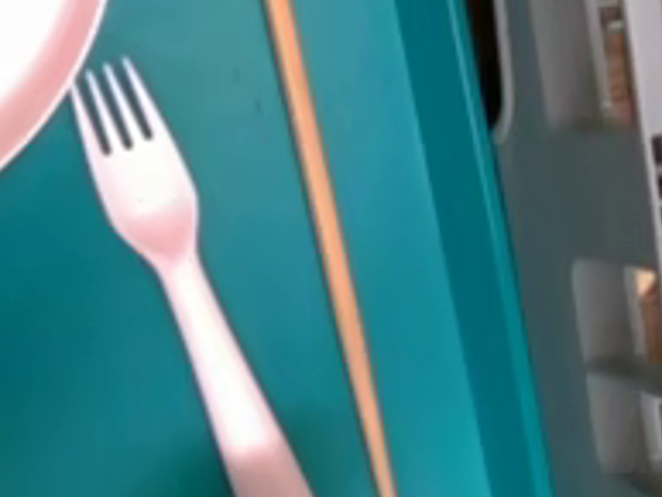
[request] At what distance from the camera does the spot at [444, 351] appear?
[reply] 34.9 centimeters
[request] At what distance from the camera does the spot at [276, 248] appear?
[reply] 33.5 centimeters
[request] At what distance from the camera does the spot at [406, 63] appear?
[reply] 33.8 centimeters
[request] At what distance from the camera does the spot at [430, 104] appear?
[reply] 33.6 centimeters
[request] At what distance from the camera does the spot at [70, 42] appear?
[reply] 30.3 centimeters
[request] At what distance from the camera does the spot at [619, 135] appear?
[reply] 26.4 centimeters
